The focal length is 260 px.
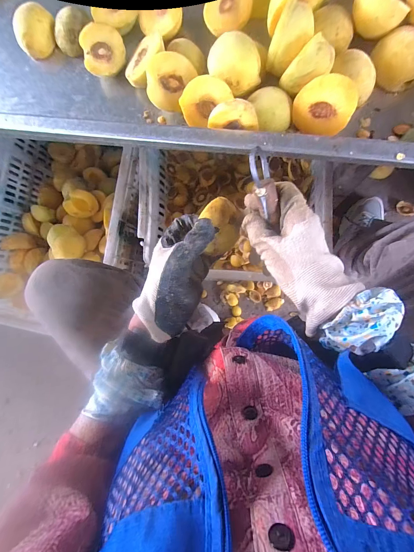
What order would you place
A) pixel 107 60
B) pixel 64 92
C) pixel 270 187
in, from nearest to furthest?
1. pixel 270 187
2. pixel 107 60
3. pixel 64 92

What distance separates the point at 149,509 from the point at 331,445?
4.61 inches

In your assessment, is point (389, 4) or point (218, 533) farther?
point (389, 4)

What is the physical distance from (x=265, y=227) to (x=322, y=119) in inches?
7.10

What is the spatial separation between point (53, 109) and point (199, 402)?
1.639 feet

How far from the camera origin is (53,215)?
672 mm

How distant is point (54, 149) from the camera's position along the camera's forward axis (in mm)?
710

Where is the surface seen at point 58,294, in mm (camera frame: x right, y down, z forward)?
(-208, 25, 363)

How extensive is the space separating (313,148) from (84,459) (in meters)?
0.404

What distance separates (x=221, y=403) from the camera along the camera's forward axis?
0.241 m

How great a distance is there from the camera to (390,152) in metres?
0.286

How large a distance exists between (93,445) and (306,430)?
0.723 ft

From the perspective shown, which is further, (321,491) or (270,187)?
(270,187)

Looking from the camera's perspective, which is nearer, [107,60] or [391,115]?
[391,115]

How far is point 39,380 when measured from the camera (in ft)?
3.050

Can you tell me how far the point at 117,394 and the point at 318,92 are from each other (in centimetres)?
41.4

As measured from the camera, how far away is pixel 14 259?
2.184ft

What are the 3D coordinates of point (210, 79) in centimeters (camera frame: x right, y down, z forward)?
(0.4, -24.2, 32.0)

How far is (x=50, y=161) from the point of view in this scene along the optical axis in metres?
0.754

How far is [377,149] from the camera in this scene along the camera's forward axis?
289mm

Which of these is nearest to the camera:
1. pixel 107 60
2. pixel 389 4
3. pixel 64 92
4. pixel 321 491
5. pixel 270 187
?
pixel 321 491

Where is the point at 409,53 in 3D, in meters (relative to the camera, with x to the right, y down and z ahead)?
(0.237, -0.259, 0.304)

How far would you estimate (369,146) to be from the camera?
29.0 cm
